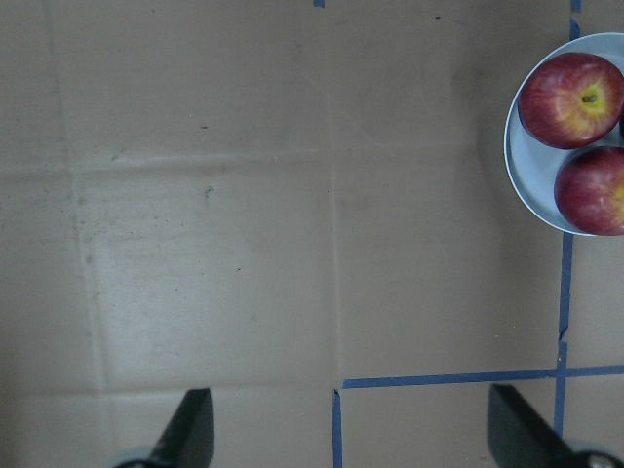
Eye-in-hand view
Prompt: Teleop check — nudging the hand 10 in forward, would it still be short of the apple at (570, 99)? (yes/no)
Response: No

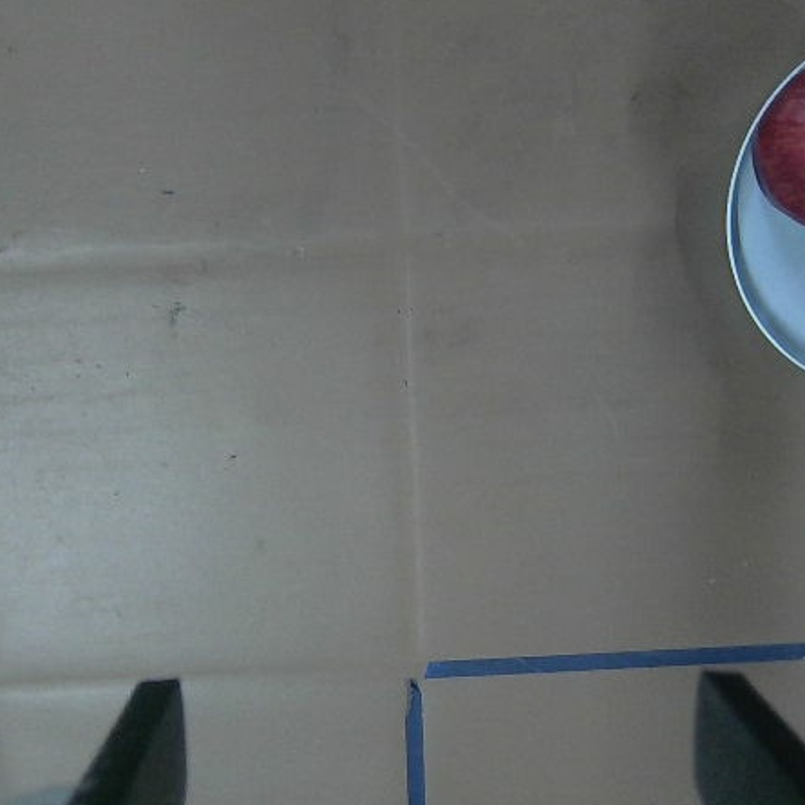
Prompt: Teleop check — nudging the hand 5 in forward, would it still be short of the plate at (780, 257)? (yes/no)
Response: Yes

